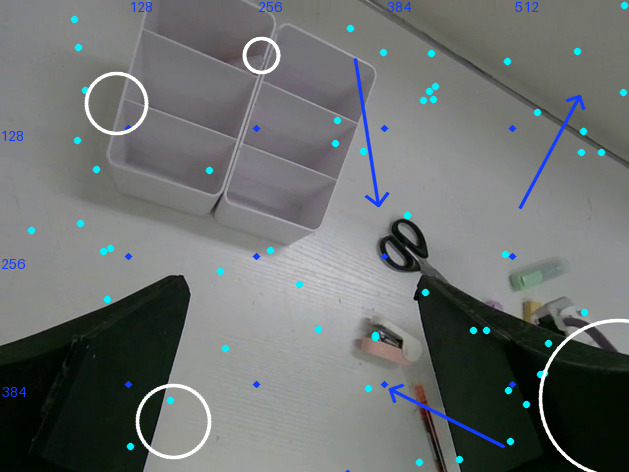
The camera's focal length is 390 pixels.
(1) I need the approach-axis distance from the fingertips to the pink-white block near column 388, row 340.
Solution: Estimated 9.9cm.
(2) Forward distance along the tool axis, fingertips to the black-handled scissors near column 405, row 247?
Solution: Roughly 21.1cm.
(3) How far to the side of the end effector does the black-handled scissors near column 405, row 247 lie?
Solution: From here, 11.5cm to the right.
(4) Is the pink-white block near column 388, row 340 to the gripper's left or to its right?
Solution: Right, that's it.
